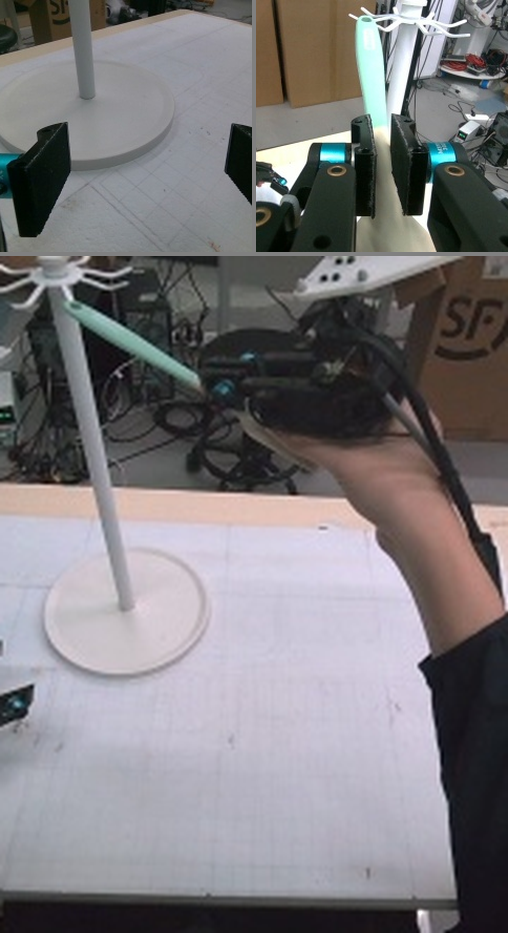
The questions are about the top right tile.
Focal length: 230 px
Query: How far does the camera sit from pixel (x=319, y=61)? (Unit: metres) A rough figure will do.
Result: I'd estimate 1.73 m.
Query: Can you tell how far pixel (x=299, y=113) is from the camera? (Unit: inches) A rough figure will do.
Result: The depth is 72 in.
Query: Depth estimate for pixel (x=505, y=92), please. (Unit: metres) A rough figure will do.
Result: 2.46 m or so.
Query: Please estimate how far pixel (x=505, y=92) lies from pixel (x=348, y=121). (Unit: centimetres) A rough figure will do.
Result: I get 167 cm.
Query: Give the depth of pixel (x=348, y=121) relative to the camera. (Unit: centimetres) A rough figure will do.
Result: 182 cm or so.
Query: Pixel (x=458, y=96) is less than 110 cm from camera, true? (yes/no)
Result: No.
